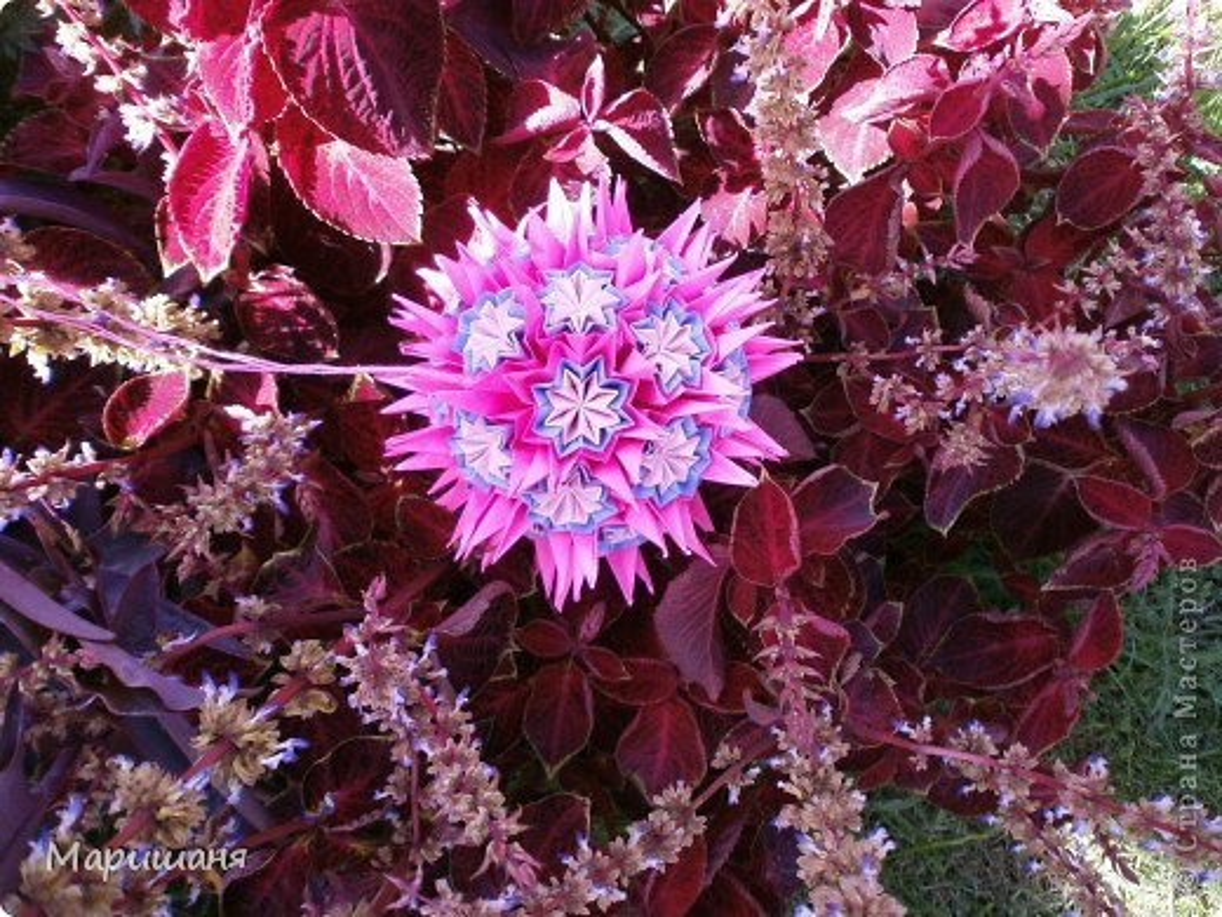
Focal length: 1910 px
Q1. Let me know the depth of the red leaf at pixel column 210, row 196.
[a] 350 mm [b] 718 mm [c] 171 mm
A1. b

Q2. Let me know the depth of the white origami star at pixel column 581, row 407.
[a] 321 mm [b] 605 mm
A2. b

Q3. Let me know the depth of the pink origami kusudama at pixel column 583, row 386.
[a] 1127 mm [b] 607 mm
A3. b

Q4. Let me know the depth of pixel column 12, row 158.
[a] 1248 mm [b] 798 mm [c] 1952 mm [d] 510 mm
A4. b

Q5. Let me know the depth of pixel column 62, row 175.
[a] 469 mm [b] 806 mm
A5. b

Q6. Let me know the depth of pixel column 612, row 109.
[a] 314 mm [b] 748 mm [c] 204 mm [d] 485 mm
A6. b

